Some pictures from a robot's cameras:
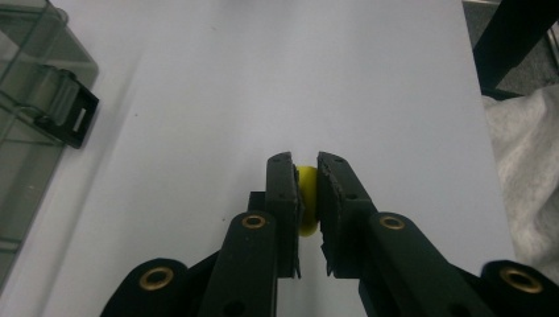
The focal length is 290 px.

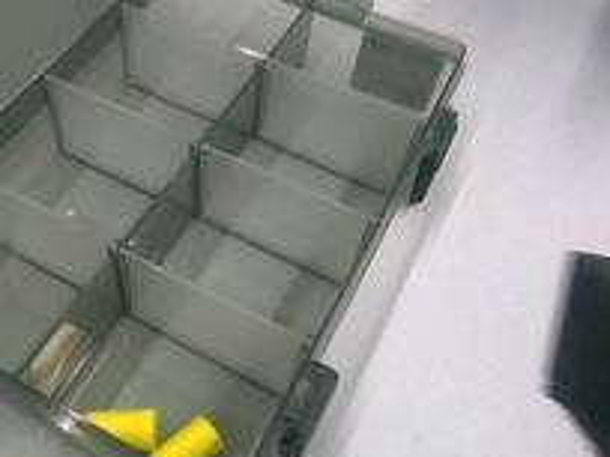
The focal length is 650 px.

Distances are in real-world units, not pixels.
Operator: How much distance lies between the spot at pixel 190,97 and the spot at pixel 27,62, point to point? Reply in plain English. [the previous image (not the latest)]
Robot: The direct distance between the spot at pixel 190,97 and the spot at pixel 27,62 works out to 6.6 centimetres.
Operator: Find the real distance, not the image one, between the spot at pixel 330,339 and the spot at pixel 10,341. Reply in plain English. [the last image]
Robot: The vector from the spot at pixel 330,339 to the spot at pixel 10,341 has a length of 10.4 centimetres.
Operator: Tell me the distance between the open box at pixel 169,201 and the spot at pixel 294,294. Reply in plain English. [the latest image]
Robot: The real-world distance between the open box at pixel 169,201 and the spot at pixel 294,294 is approximately 5.7 centimetres.
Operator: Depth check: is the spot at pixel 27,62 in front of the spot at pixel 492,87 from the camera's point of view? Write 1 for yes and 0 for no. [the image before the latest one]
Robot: 1
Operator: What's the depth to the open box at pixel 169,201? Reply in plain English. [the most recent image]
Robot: From where the picture was taken, the open box at pixel 169,201 is about 20.7 centimetres away.
